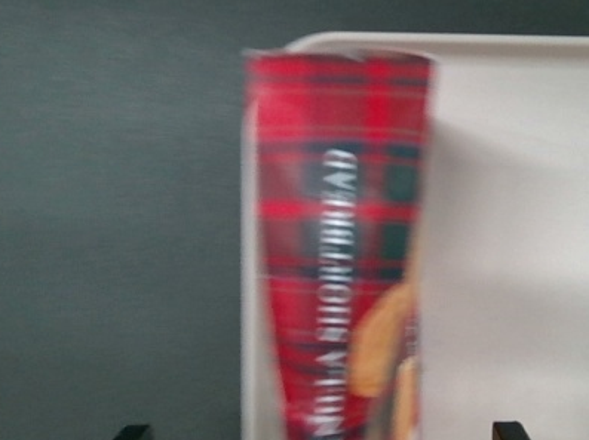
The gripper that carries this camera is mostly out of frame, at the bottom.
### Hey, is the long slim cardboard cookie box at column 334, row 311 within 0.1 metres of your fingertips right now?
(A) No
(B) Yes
B

